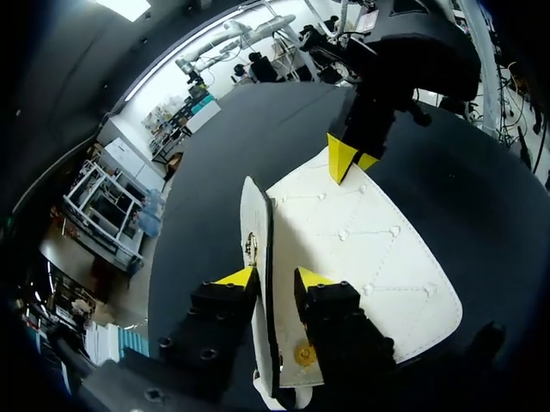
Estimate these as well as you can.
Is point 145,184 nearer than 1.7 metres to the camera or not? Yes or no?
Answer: no
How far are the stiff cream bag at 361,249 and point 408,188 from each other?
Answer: around 0.108 metres
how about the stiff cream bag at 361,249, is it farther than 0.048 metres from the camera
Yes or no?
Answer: yes
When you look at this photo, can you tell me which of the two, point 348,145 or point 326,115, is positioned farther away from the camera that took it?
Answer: point 326,115
